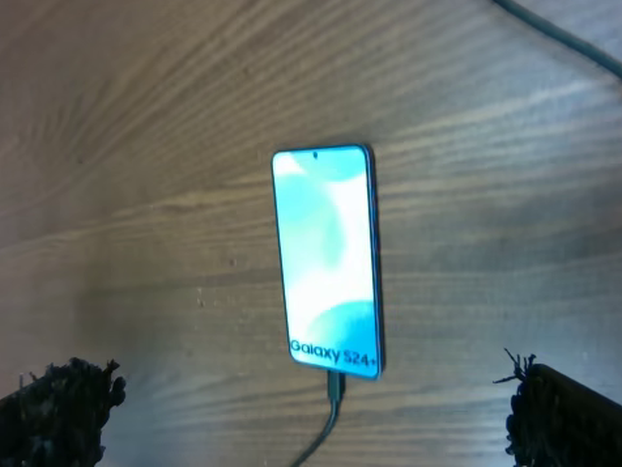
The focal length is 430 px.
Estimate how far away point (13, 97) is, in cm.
47.5
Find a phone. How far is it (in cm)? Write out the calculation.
Location: (324, 177)
Opposite edges: (321, 148), (338, 370)
Apparent size = √((338 - 321)² + (370 - 148)²) = 223 px
Real size ≈ 15.6 cm
Depth = focal length · real size / apparent size = 430 · 15.6 / 223 = 30.1 cm
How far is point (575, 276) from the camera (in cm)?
22.3
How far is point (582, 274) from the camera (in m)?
0.221
